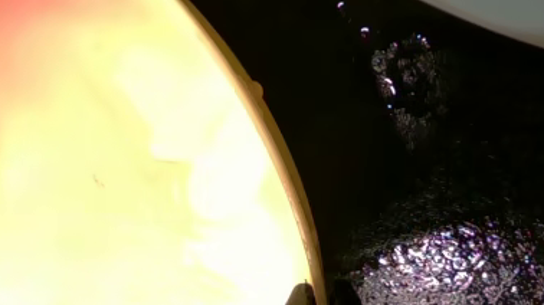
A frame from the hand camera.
Query: Work out how far the spot at (528, 184) is from the camera's viewpoint.
(A) 8 cm
(B) 4 cm
Result: (A) 8 cm
Query: quick check: the spot at (482, 9) or the spot at (238, 153) closer to cam?
(A) the spot at (482, 9)
(B) the spot at (238, 153)
Result: (A) the spot at (482, 9)
Query: Please determine how far apart the spot at (482, 9) and the spot at (238, 153) are.
(A) 9 cm
(B) 5 cm
Result: (B) 5 cm
Query: Distance, the spot at (528, 184) to the spot at (268, 97)?
(A) 9 cm
(B) 15 cm
(C) 5 cm
(D) 25 cm
Result: (C) 5 cm
Query: Where along the depth axis is the spot at (268, 97), counting from the camera?
(A) 16 cm
(B) 3 cm
(C) 5 cm
(D) 9 cm
Result: (D) 9 cm
